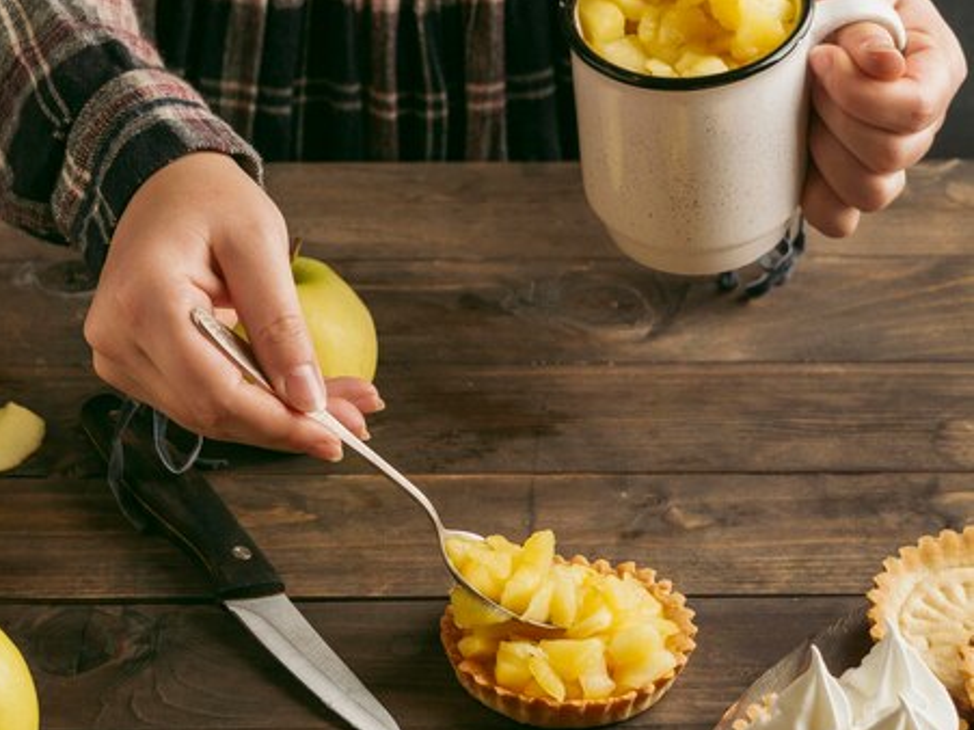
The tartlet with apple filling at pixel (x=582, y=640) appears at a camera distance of 100.4 centimetres.
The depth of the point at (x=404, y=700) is 101.0 centimetres.
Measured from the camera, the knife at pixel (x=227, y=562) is 104.8 centimetres away.
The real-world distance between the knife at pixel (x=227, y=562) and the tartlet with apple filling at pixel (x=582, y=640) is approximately 13.4 centimetres.
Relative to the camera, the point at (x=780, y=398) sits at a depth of 112.7 centimetres.
